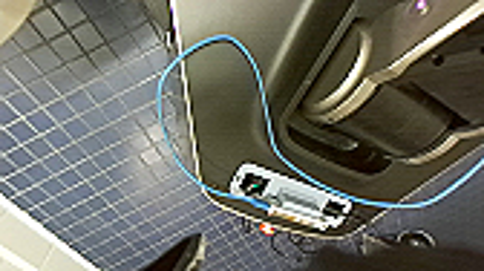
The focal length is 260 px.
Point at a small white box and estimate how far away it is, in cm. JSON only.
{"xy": [292, 197], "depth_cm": 38.8}
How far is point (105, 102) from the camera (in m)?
0.59
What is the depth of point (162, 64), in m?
0.58
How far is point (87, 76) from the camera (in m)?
0.56
